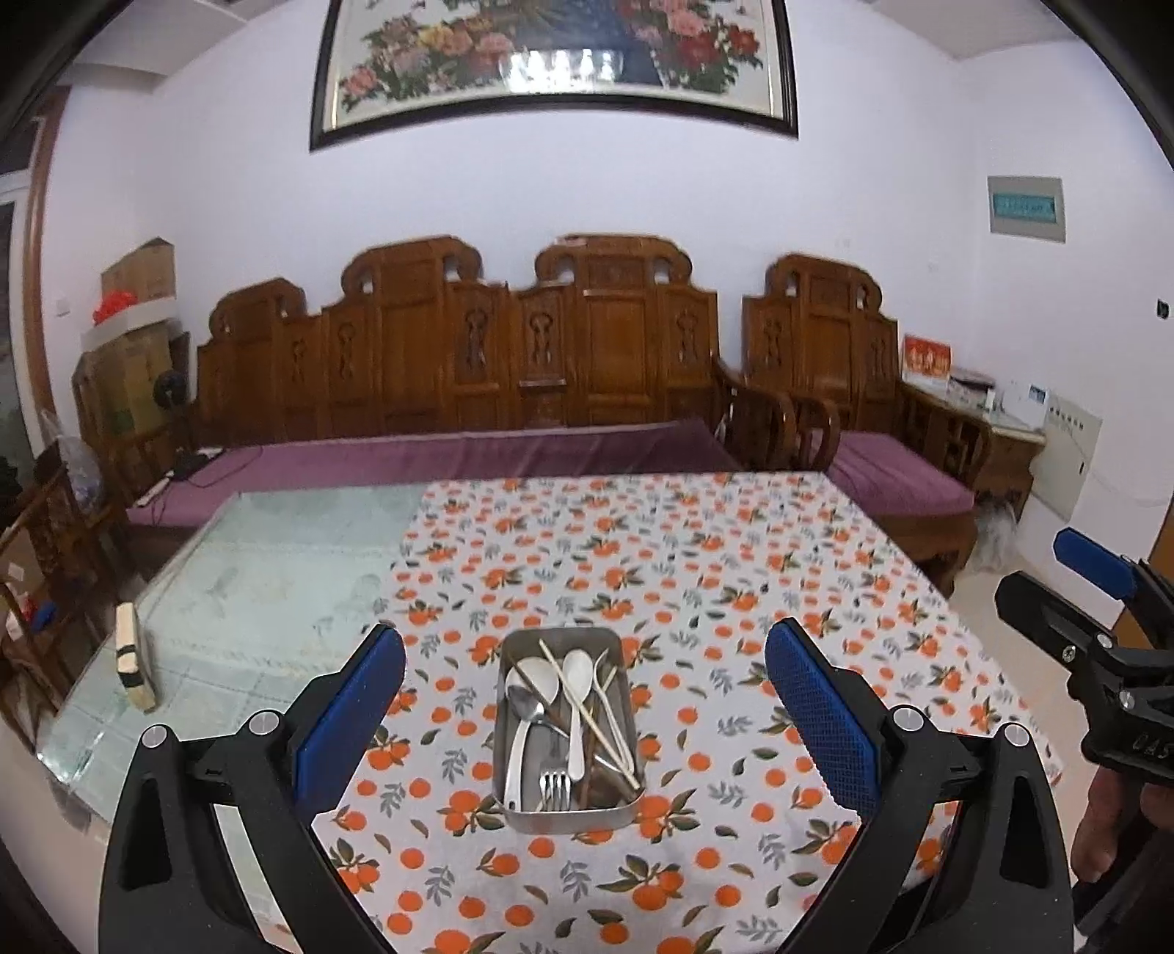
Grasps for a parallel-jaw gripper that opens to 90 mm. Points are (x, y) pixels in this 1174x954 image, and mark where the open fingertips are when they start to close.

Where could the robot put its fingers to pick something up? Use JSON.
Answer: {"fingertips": [[476, 743], [548, 744]]}

